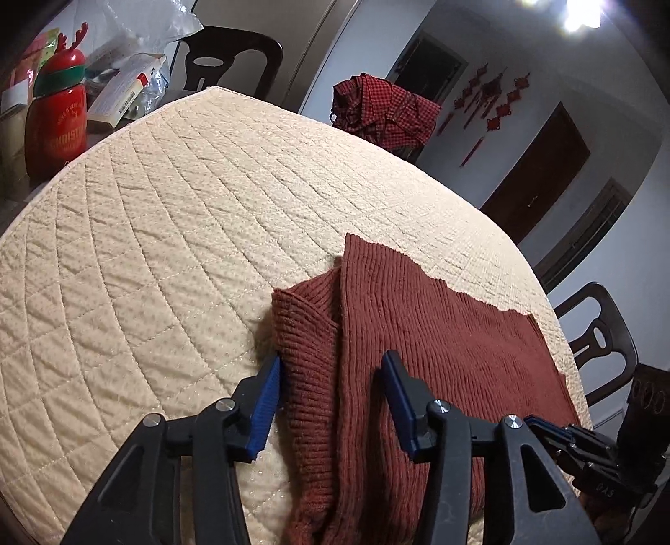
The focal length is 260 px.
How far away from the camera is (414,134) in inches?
37.18

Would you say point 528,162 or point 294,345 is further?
point 528,162

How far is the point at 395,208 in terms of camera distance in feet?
1.055

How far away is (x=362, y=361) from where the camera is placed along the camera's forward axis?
0.413 feet

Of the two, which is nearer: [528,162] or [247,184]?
[247,184]

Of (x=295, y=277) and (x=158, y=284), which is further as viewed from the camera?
(x=295, y=277)

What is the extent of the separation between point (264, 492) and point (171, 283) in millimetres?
117

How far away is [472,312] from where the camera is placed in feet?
0.732

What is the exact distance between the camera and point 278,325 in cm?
12.3

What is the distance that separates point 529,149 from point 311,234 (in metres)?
2.637

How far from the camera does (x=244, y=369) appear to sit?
0.383 ft

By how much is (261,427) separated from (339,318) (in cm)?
7.8

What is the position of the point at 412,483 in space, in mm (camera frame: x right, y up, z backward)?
(38, -90, -90)

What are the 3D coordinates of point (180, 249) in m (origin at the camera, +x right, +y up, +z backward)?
(-0.095, 0.025, -0.142)

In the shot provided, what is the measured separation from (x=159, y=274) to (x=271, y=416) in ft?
0.329

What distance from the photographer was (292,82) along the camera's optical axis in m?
0.759

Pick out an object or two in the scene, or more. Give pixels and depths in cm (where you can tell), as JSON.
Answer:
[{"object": "red checked garment", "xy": [386, 108], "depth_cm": 87.2}, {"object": "red reindeer bottle", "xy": [57, 121]}, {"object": "beige quilted table cover", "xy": [168, 252], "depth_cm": 13.6}, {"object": "rust-red ribbed sweater", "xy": [440, 334], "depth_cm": 17.2}]

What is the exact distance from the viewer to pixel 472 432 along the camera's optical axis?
0.225ft
